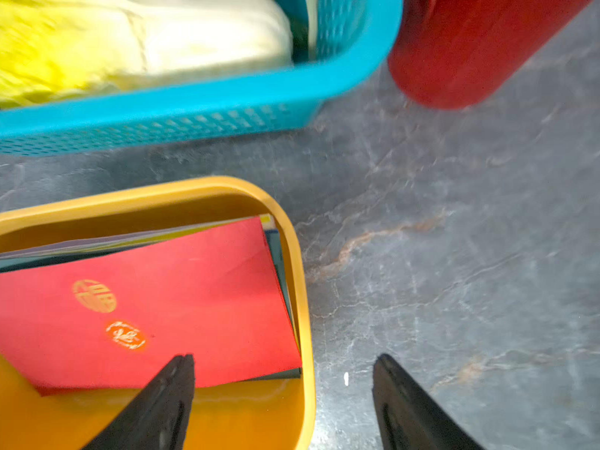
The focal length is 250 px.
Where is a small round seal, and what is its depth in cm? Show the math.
Position in the image: (125, 336)
Edges: (107, 326), (144, 344)
Apparent size = sqrt((144 - 107)^2 + (344 - 326)^2) = 41 px
True size: about 2.6 cm
Depth = focal length * true size / apparent size = 250 * 2.6 / 41 = 15.9 cm
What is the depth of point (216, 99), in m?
0.110
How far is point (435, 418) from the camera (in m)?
0.064
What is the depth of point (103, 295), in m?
0.150
